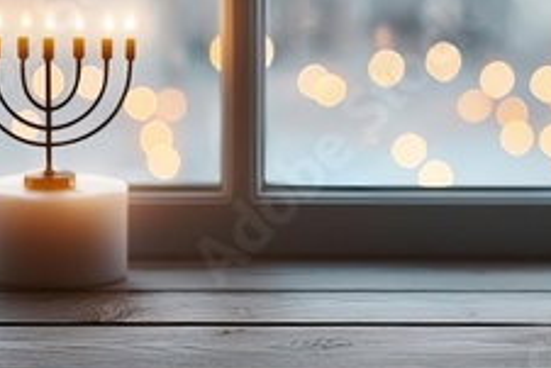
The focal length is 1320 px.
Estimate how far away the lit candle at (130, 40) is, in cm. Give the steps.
Opposite edges: (131, 13), (131, 61)
Physical size ≈ 7.8 cm
Apparent size = 61 - 13 = 48 px
Depth = focal length · physical size / apparent size = 1320 · 7.8 / 48 = 214.5 cm
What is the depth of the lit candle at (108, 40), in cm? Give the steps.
Opposite edges: (108, 14), (107, 60)
Physical size ≈ 7.6 cm
Apparent size = √((108 - 107)² + (60 - 14)²) = 46 px
Depth = focal length · physical size / apparent size = 1320 · 7.6 / 46 = 218.1 cm
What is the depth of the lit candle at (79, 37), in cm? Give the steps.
Opposite edges: (79, 14), (79, 60)
Physical size ≈ 7.4 cm
Apparent size = 60 - 14 = 46 px
Depth = focal length · physical size / apparent size = 1320 · 7.4 / 46 = 212.3 cm
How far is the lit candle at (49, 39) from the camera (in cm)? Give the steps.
Opposite edges: (49, 13), (49, 60)
Physical size ≈ 7.6 cm
Apparent size = 60 - 13 = 47 px
Depth = focal length · physical size / apparent size = 1320 · 7.6 / 47 = 213.4 cm
